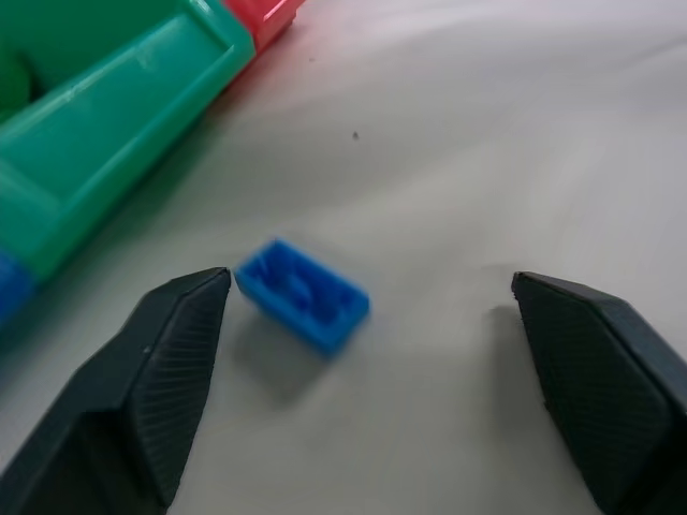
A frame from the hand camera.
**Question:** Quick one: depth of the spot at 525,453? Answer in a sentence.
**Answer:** From the lens, the spot at 525,453 is about 85 mm away.

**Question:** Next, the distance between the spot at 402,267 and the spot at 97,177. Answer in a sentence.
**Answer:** The spot at 402,267 and the spot at 97,177 sit about 90 mm from each other.

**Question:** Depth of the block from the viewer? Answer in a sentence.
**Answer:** The distance from the camera to the block comes out to 104 mm.

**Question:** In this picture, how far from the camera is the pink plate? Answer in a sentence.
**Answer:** There isn't a pink plate in this view.

